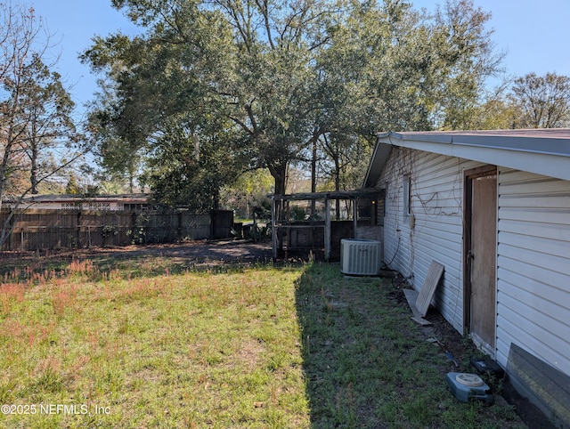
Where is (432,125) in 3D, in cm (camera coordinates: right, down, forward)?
(653, -397, 1481)

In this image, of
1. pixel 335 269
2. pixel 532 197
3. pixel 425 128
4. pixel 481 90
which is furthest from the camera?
pixel 481 90

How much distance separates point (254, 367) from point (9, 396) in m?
2.20

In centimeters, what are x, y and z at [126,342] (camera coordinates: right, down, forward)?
(-200, 161, 422)

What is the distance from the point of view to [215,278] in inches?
312

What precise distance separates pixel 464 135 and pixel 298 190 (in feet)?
131

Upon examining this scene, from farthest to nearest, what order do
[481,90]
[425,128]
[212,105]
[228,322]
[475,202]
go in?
[481,90] → [425,128] → [212,105] → [228,322] → [475,202]

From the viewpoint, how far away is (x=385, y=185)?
9.98 m

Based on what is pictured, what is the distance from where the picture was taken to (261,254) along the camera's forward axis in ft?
39.0

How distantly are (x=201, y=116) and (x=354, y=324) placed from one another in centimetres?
894

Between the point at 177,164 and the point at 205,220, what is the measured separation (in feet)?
9.76

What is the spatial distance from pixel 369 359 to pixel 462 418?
1.19m

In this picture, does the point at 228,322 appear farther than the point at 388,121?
No

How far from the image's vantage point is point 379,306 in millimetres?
5621

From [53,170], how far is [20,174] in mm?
2058

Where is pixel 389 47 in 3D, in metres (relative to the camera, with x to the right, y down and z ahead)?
(3.91, -6.24, 12.50)

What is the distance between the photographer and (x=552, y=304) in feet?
7.95

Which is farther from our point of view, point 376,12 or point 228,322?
point 376,12

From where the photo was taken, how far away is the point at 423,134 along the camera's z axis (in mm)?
4344

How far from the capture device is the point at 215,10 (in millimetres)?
12188

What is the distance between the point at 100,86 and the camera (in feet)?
71.2

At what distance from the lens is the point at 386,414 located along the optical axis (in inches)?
106

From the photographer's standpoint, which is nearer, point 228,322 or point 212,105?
point 228,322
